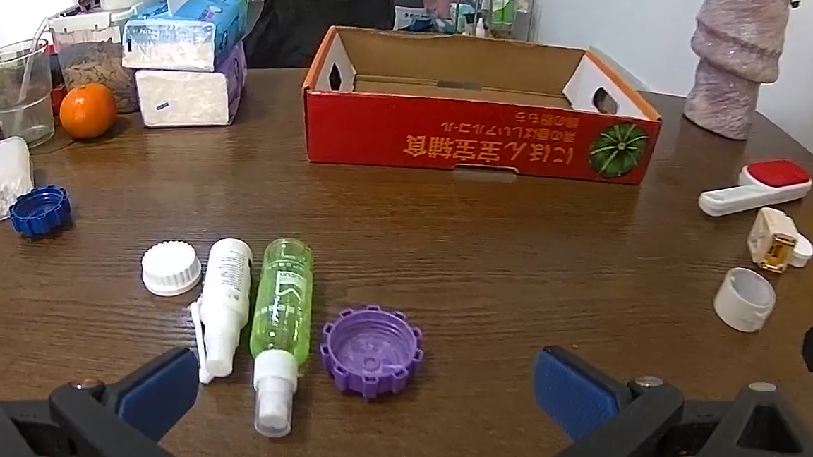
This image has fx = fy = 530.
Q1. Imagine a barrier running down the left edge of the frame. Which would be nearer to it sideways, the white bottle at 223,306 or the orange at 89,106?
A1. the orange

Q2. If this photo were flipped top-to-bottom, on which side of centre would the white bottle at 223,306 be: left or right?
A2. left

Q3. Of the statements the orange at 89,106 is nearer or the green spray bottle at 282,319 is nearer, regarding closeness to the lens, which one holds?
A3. the green spray bottle is nearer

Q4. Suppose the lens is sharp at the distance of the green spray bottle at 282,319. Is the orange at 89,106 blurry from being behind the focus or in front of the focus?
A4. behind the focus

